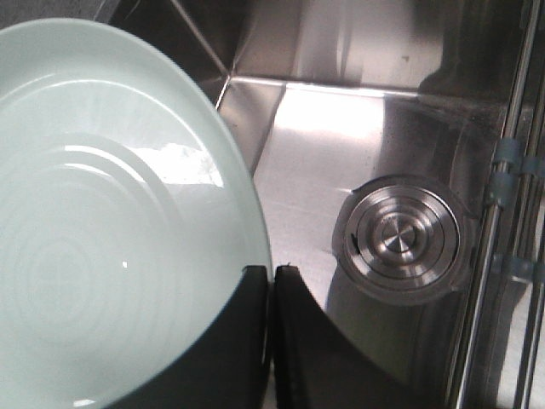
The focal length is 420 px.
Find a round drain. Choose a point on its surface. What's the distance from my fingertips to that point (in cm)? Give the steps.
Where the fingertips would meet: at (272, 299), depth: about 12.0 cm
Round drain: at (404, 240), depth: about 44.5 cm
Ahead = object depth - fingertip depth = 44.5 - 12.0 = 32.5 cm
Right of the fingertips: about 13.8 cm
Down from the fingertips: about 1.9 cm
Total distance = sqrt(ahead^2 + right^2 + down^2) = sqrt(32.5^2 + 13.8^2 + 1.9^2) = 35.4 cm
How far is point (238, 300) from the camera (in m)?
0.095
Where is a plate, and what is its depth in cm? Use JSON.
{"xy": [133, 226], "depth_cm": 16.2}
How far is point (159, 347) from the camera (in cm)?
15.6
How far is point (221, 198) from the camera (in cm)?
15.4
